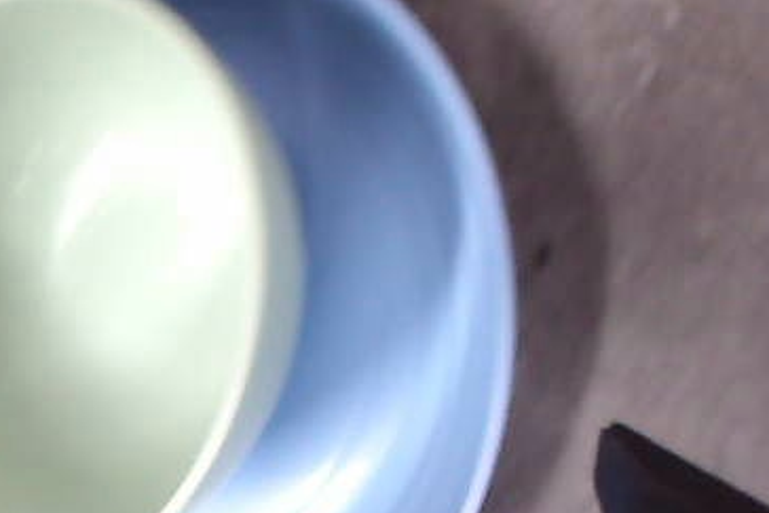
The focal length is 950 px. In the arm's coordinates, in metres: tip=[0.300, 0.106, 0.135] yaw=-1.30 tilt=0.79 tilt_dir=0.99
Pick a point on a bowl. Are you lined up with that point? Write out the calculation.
Bowl: at (45, 286)
Going straight down, the gripper lands at: (498, 445)
Gap right in the picture ≈ -0.139 m
Gap up in the picture ≈ 0.043 m
Picture right, in the arm's axes = (cos(yaw), sin(yaw)) = (cos(-1.30), sin(-1.30)) = (0.267, -0.964)
Picture up, in the arm's axes = (-sin(yaw), cos(yaw)) = (0.964, 0.267)
Move = gap right × picture right + gap up × picture up = -0.139 × (0.267, -0.964) + 0.043 × (0.964, 0.267) = (0.004, 0.145) m
Target = tip + move = (0.300, 0.106) + (0.004, 0.145) = (0.304, 0.251) m
Distance to move = √(0.004² + 0.145²) = 0.145 m
Lined up (within 0.02 m)? 0.145 ≥ 0.02, so no
